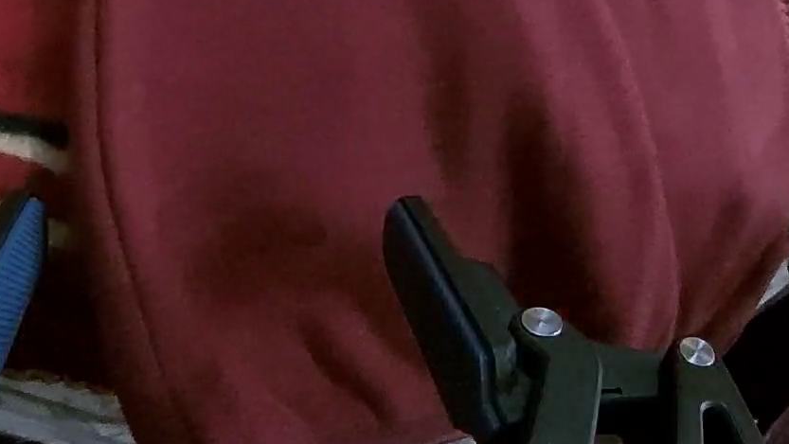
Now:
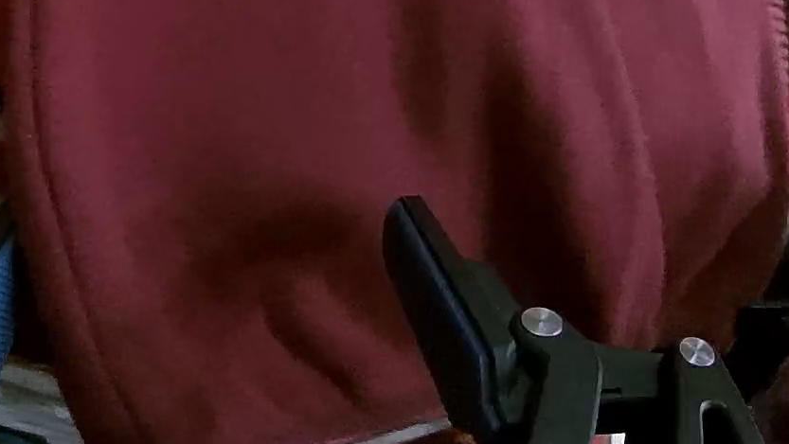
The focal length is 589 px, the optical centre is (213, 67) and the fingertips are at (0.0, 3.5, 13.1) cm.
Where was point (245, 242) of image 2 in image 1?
[280, 268]
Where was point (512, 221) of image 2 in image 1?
[531, 252]
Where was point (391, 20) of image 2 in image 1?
[418, 66]
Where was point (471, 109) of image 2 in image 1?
[492, 149]
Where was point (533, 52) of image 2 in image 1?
[552, 95]
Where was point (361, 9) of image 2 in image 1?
[391, 56]
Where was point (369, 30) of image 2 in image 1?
[398, 76]
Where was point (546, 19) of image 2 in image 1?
[564, 61]
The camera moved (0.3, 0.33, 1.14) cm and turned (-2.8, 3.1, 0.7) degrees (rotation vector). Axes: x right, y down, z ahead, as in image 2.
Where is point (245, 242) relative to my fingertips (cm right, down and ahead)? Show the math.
Match in image 1: (280, 268)
Lens distortion: small
Corrected for the turn = (280, 268) rotated by (2.8, -3.1, -0.7) degrees = (249, 235)
Shift in y = 235 - 242 = -7 px, too small to triangulate
Estimated depth ~ 11.6 cm
Right of the camera ~ 0.6 cm
Down from the camera ~ 3.6 cm
From the fingertips = (right, down, depth) - fingertips = (0.6, 3.6, 11.6) - (0.0, 3.5, 13.1) = (0.6, 0.1, -1.5) cm
Between the fingers? yes
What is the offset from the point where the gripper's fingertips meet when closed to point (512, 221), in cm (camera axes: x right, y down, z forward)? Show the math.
Match in image 1: (531, 252)
Lens distortion: too large to triangulate
Estimated depth ~ 13.7 cm
Right of the camera ~ 7.9 cm
Down from the camera ~ 4.1 cm
From the fingertips = (right, down, depth) - fingertips = (7.9, 4.1, 13.7) - (0.0, 3.5, 13.1) = (7.9, 0.6, 0.6) cm
Between the fingers? no
